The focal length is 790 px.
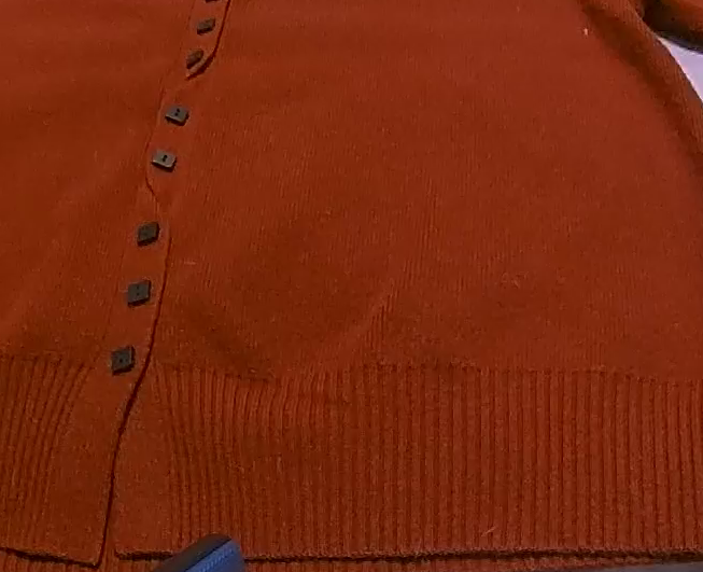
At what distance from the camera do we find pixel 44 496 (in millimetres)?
252

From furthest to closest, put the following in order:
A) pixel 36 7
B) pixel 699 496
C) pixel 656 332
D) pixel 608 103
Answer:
pixel 36 7 > pixel 608 103 > pixel 656 332 > pixel 699 496

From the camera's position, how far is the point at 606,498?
225 mm

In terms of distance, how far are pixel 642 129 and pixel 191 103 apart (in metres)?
0.203

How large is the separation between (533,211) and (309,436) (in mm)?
125

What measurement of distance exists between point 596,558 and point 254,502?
10.6cm

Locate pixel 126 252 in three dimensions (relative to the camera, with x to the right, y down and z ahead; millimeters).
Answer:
(-89, -14, 310)

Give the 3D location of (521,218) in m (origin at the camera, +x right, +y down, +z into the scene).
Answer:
(0.065, -0.026, 0.305)

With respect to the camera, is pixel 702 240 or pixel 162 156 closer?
pixel 702 240

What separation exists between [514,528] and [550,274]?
10.0 cm

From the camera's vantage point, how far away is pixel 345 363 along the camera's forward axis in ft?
0.892

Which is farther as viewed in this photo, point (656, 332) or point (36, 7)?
point (36, 7)

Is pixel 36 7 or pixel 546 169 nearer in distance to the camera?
pixel 546 169

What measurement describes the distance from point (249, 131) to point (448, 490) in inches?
7.31

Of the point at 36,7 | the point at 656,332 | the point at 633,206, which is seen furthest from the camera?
the point at 36,7

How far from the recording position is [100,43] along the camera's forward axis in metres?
0.402

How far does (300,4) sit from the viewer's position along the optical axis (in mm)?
408

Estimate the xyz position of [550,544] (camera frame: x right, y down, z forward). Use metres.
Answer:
(0.057, 0.075, 0.221)

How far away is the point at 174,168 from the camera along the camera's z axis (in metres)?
0.337

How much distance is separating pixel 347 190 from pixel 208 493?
5.28 inches

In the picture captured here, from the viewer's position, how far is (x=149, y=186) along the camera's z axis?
0.332 meters

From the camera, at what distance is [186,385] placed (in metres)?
0.273

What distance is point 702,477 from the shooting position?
0.218 metres
